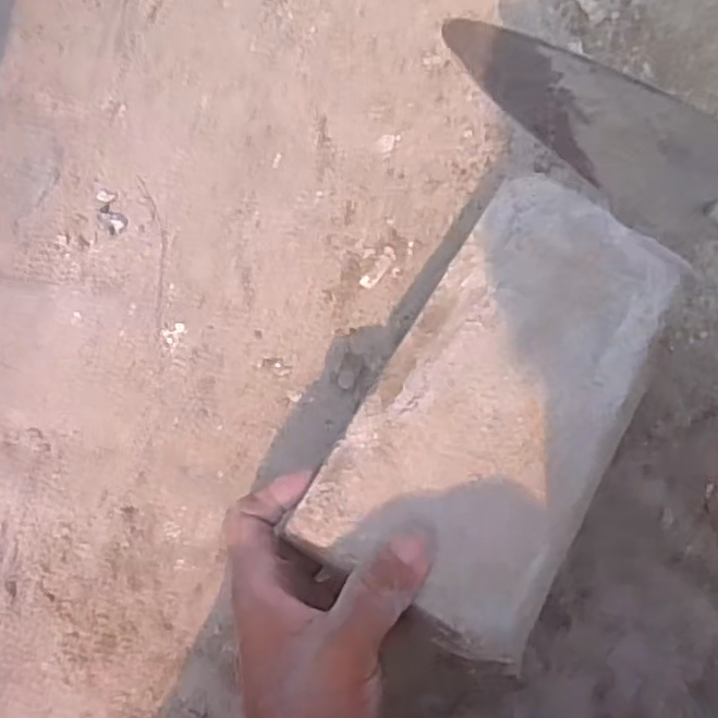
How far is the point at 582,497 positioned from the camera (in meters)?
0.321

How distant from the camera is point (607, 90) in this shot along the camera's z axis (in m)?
0.245

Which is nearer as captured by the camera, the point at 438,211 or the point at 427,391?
the point at 427,391

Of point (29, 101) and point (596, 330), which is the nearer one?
point (596, 330)

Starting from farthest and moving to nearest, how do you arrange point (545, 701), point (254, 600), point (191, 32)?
point (191, 32), point (545, 701), point (254, 600)

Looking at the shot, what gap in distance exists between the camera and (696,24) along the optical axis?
0.505 meters

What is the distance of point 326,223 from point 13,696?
1.197 ft

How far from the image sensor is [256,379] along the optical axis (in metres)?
0.481

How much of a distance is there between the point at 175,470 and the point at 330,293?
152 millimetres

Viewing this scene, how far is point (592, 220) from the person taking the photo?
365 mm

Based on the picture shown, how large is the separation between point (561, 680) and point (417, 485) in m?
0.228

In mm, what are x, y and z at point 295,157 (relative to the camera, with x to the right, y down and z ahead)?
(-43, -134, 498)

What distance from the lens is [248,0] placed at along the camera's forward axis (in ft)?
1.672

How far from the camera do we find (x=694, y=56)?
1.650ft

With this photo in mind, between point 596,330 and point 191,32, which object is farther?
point 191,32

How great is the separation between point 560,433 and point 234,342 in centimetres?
23.3

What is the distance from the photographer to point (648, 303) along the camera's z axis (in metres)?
0.356

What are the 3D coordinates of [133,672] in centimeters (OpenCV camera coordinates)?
(-14.5, 20.1, 46.9)

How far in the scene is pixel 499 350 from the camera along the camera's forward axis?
33.5 cm

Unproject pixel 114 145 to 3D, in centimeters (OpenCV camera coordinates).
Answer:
(-16.4, -14.2, 49.5)

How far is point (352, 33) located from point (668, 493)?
1.192ft

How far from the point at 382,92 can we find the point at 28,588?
1.310 ft

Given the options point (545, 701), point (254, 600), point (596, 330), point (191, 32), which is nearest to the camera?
point (254, 600)
